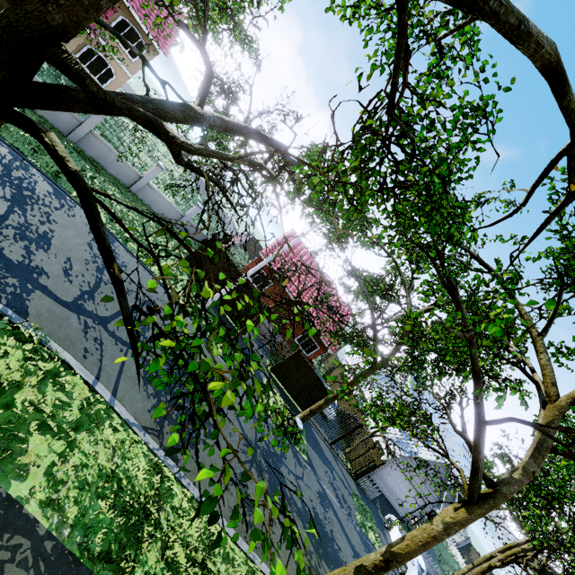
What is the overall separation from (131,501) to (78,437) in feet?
6.02

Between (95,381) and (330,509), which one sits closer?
(95,381)

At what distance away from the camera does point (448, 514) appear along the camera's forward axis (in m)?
7.46

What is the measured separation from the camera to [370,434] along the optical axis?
74.7ft

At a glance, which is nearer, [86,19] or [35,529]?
[86,19]

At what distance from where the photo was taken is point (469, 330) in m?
7.14

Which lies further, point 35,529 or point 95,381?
point 95,381

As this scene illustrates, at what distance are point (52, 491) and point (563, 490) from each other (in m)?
16.4

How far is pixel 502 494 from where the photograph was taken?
7.39m

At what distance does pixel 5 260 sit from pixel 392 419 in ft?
41.6

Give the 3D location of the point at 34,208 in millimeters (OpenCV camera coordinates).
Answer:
(-8364, -2600, 9508)

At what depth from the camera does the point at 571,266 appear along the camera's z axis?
785 centimetres

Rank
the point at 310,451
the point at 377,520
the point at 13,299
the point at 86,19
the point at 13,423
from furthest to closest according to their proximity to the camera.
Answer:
1. the point at 377,520
2. the point at 310,451
3. the point at 13,299
4. the point at 13,423
5. the point at 86,19

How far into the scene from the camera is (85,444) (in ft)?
20.8

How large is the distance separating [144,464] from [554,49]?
35.2ft

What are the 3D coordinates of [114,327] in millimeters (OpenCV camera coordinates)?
(-5654, 1307, 9398)

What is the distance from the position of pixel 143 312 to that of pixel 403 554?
350 inches

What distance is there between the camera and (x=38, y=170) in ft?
36.1

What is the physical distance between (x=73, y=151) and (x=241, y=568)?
59.3 ft

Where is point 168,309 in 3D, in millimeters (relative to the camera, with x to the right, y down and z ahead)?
(-861, 159, 2080)

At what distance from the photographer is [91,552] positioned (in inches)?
206

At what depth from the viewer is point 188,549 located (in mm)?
6914

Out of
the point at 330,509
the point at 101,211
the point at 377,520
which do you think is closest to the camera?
the point at 101,211
